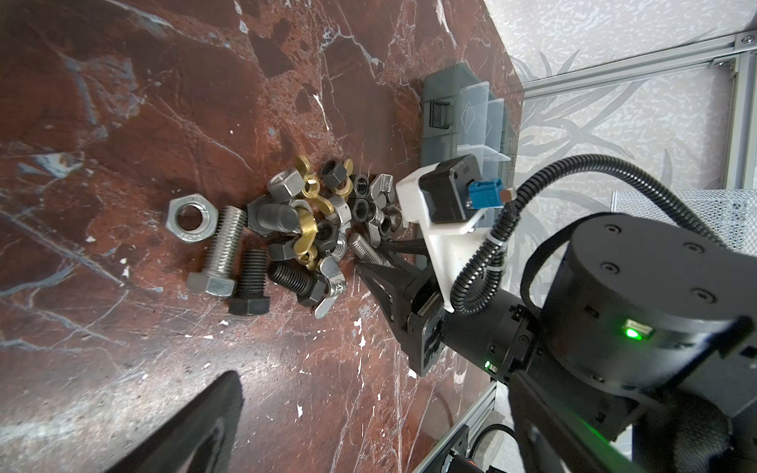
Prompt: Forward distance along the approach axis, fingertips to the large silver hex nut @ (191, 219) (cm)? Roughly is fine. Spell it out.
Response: Eight centimetres

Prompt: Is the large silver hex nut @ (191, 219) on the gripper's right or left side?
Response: Left

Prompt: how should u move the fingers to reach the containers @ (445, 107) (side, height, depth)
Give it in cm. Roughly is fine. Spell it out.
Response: Eight centimetres to the right / seven centimetres up / twenty-seven centimetres forward

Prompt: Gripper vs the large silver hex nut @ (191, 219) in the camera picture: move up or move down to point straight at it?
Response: Up

